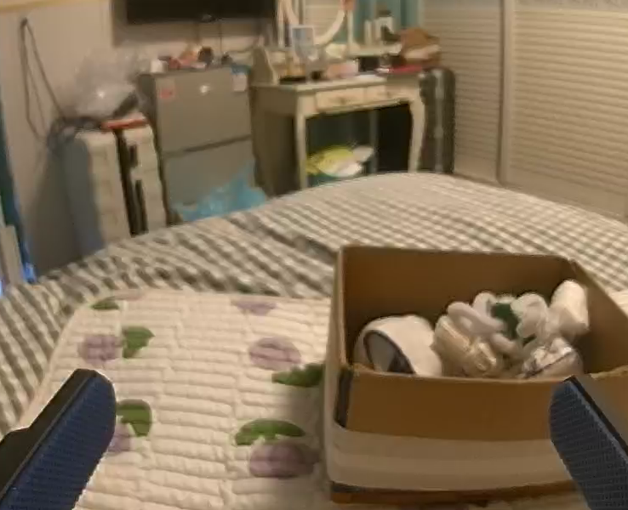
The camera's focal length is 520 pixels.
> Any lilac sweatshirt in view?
no
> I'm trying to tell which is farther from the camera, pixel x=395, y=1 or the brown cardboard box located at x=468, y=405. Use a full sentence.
Of pixel x=395, y=1 and the brown cardboard box located at x=468, y=405, the more distant from the viewpoint is pixel x=395, y=1.
